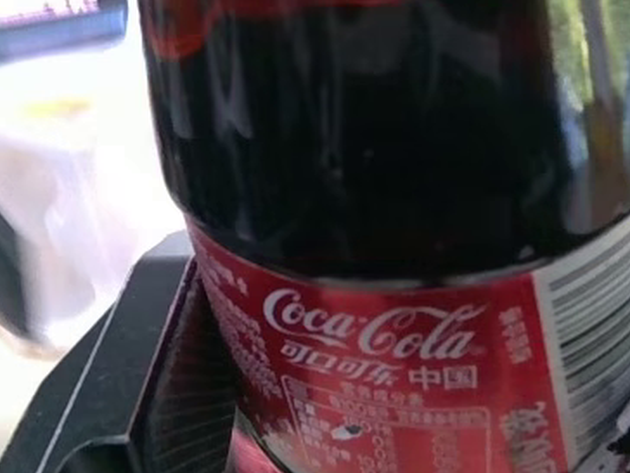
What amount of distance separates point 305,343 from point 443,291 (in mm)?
14

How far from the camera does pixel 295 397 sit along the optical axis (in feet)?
0.210

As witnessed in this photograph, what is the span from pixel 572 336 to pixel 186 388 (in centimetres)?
3.6

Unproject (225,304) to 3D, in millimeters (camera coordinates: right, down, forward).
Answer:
(-8, 6, 65)

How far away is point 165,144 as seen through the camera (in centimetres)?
6.1

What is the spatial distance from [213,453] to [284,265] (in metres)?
0.028

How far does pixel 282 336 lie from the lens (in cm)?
6.1

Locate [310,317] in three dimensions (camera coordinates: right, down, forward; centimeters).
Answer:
(0.0, 0.7, 5.8)

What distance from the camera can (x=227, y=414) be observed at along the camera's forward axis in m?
0.077

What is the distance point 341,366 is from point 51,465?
0.083ft

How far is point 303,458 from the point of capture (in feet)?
0.222

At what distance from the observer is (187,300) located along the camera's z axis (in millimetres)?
71

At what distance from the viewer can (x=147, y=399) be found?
62mm

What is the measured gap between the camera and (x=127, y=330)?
0.068 metres

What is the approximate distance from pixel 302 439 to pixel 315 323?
0.015 meters

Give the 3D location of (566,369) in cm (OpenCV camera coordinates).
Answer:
(2.1, 1.1, 5.8)

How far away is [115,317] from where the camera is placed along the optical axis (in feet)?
0.230
